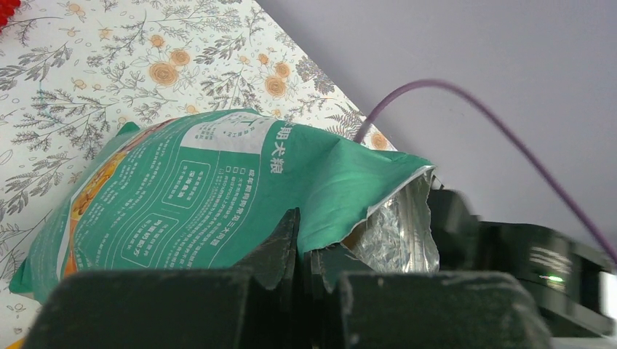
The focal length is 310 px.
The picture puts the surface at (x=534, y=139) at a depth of 0.522 m.
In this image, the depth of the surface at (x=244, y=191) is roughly 0.166 m.
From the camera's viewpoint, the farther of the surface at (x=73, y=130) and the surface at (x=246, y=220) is the surface at (x=73, y=130).
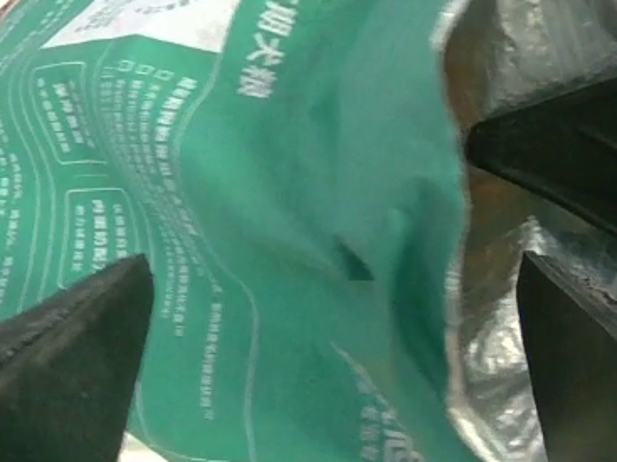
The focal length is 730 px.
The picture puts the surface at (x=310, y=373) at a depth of 0.184 m.
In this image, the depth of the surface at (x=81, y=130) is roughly 0.210 m.
